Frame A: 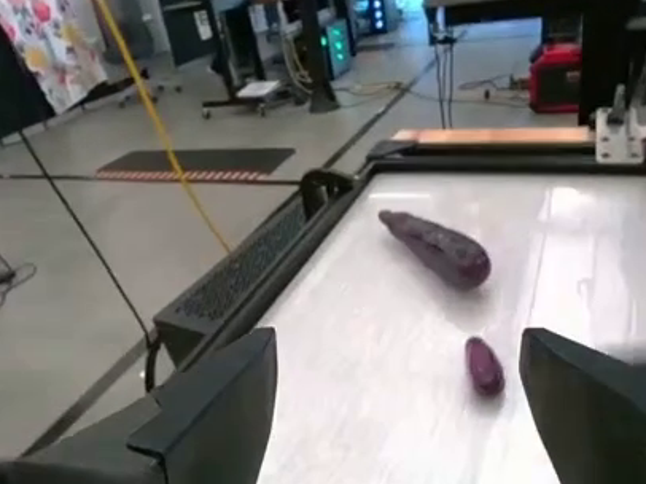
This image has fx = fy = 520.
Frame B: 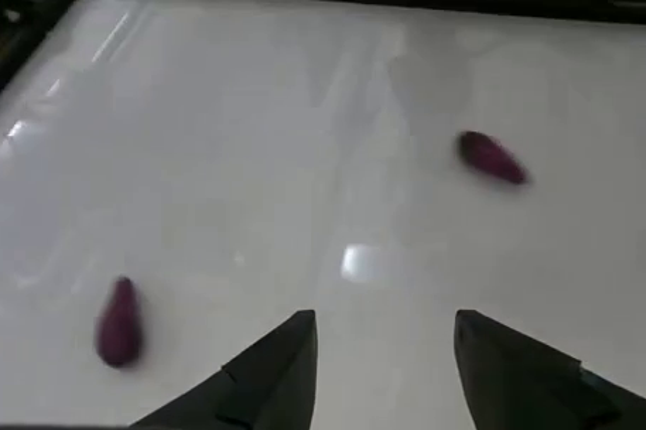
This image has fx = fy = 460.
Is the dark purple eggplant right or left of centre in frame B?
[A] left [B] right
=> A
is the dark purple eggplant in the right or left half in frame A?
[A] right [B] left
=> A
